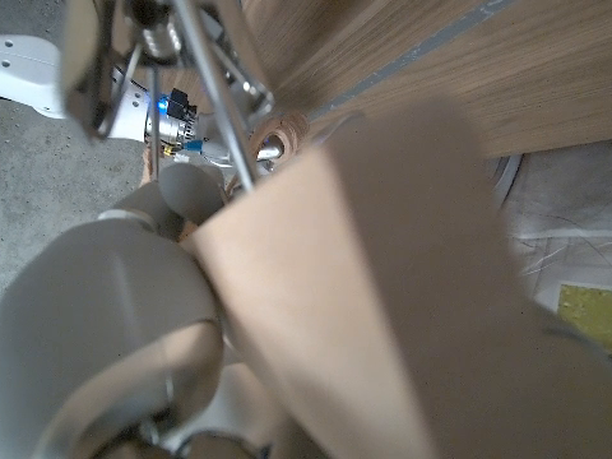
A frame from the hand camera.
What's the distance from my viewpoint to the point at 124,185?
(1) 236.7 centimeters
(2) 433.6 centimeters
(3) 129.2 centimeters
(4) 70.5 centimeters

4

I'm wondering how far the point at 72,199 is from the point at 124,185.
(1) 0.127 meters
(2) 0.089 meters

1

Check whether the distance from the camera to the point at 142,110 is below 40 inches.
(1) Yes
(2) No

1

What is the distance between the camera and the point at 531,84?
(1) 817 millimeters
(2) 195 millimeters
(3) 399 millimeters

3

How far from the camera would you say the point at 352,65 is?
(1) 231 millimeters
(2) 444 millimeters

2

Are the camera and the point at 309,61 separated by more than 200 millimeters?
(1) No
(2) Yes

2

